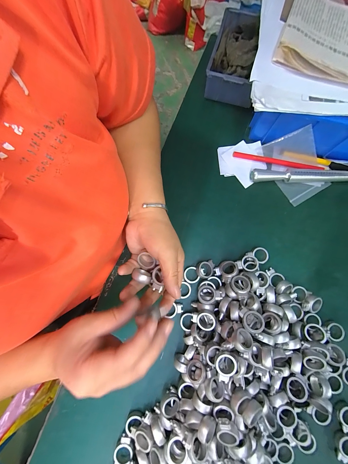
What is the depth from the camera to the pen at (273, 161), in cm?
31.7
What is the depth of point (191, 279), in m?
0.285
